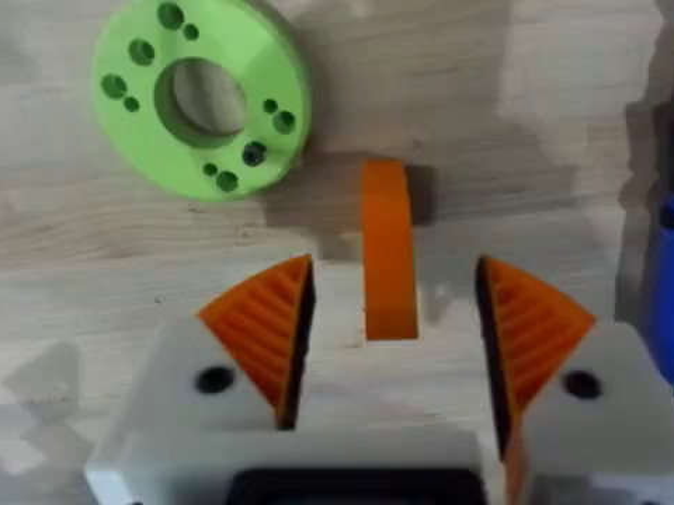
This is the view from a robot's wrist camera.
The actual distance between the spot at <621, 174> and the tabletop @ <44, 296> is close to 31.0 centimeters.
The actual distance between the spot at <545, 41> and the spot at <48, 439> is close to 37.5 centimeters.
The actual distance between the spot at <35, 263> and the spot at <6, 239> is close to 1.8 centimeters.
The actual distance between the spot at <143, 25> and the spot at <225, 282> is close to 13.2 centimeters.
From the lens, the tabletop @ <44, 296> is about 29.6 centimeters away.
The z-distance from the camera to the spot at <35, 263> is 28.5 centimeters.
